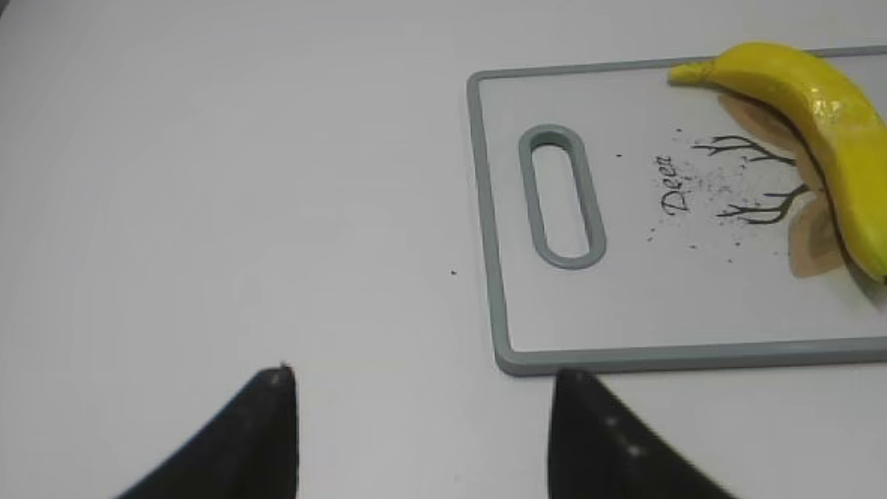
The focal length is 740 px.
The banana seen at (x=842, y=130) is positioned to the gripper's right.
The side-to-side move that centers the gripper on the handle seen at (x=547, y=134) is 0.08 m right.
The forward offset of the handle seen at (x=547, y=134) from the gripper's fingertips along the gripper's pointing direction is 0.36 m.
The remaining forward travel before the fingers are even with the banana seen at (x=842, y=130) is 0.31 m.
